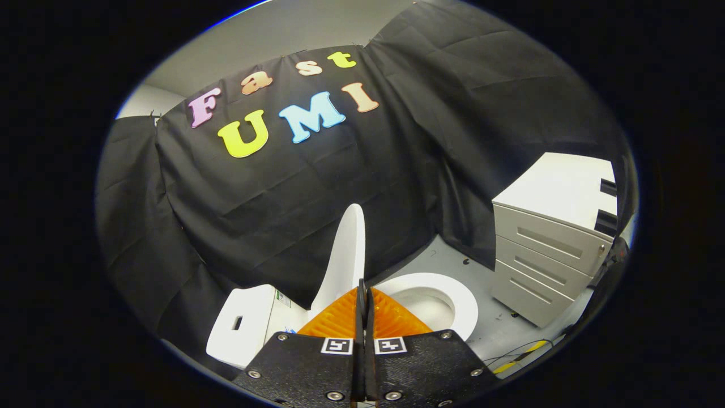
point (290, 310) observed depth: 0.410 meters
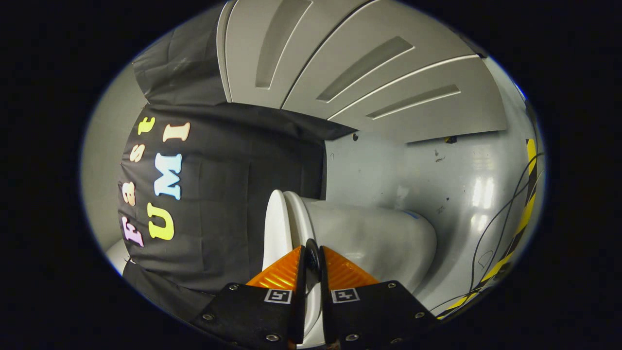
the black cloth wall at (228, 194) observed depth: 0.955 meters
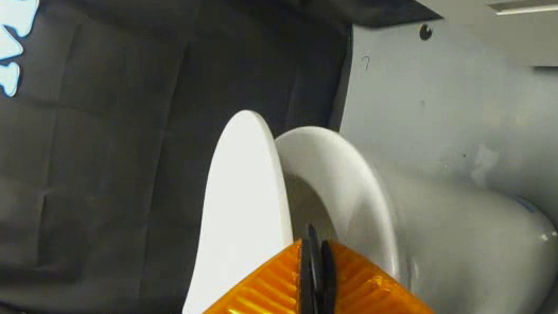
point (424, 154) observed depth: 0.690 meters
